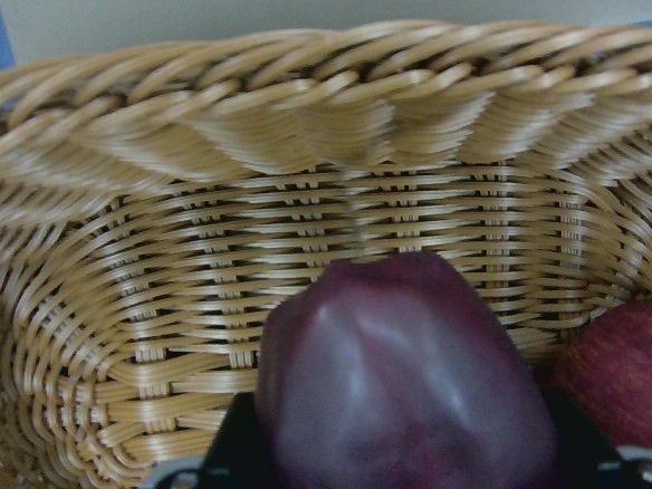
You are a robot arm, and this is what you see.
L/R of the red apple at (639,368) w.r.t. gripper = Right
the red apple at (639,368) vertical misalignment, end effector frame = Up by 14 millimetres
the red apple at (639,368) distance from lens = 155 millimetres
